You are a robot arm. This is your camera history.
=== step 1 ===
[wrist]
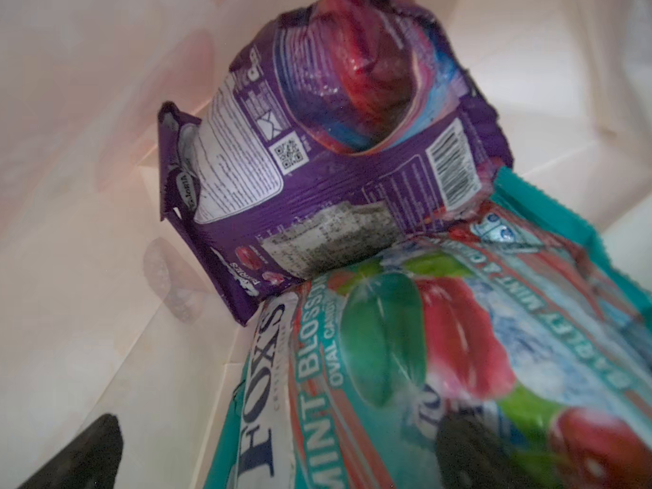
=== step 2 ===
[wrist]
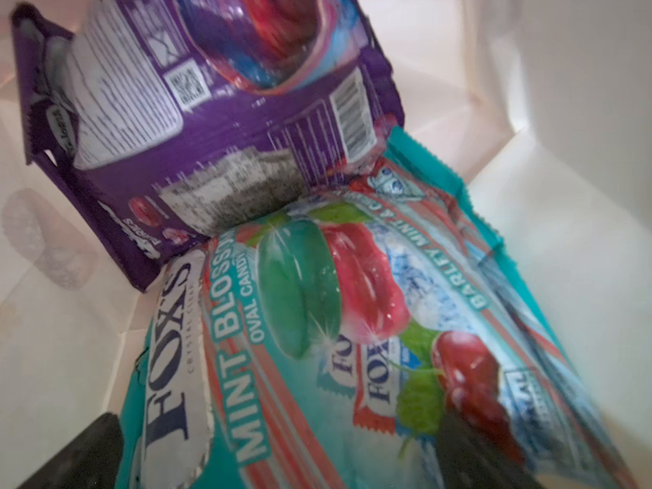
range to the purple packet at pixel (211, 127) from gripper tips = 9.5 cm
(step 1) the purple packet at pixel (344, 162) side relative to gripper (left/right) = Right
